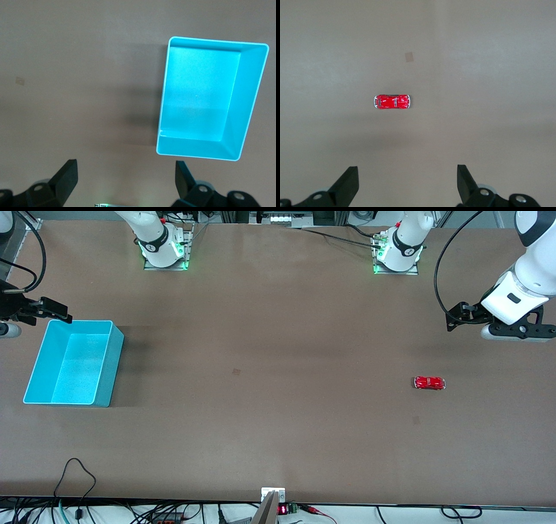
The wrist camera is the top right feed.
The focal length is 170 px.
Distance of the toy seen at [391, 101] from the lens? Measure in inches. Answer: 20.9 in
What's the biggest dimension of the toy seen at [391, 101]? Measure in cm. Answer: 11.9 cm
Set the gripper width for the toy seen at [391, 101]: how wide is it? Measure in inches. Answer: 1.6 in
